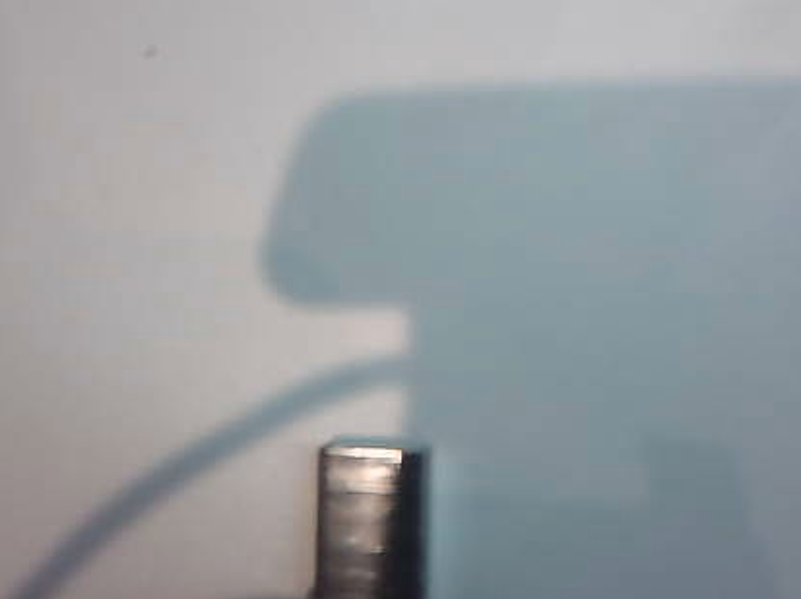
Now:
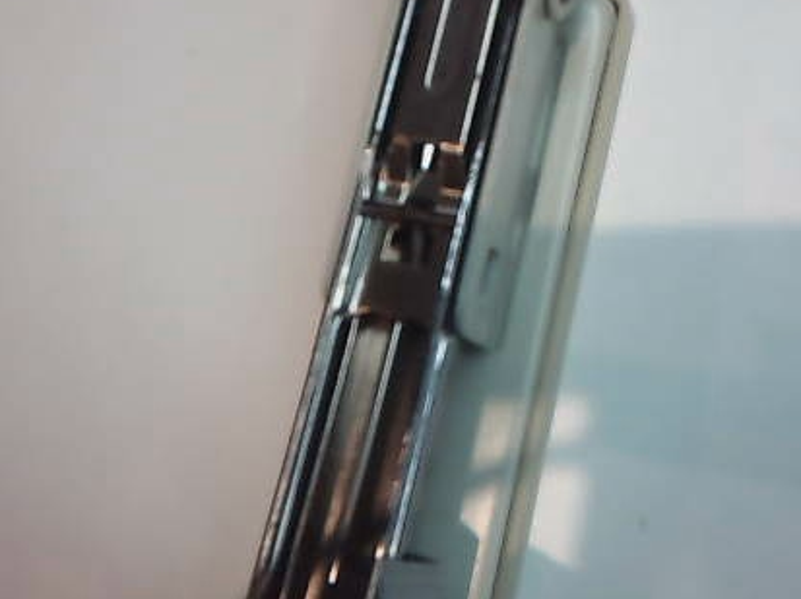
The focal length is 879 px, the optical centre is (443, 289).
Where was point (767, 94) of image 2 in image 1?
out of view
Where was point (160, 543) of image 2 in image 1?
out of view
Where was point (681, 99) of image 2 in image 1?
out of view
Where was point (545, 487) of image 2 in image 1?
out of view
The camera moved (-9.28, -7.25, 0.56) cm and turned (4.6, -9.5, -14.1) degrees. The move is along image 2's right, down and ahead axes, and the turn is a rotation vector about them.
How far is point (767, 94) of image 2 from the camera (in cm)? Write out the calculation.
In image 1: out of view, so can't triangulate
Depth ≈ 12.9 cm
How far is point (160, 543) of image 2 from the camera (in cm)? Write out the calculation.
In image 1: out of view, so can't triangulate
Depth ≈ 14.1 cm
